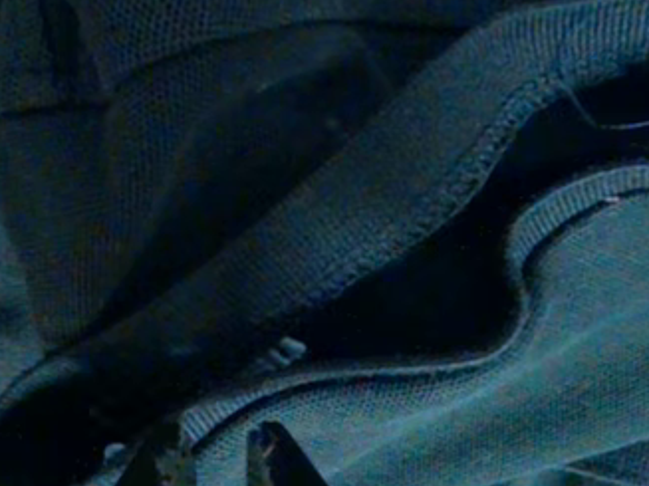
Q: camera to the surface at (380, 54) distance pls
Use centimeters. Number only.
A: 12.9
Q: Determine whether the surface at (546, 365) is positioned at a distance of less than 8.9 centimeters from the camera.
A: No
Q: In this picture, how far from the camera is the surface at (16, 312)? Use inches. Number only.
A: 5.4
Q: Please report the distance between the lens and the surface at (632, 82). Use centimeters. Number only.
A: 11.2
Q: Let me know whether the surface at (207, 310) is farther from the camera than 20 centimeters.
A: No
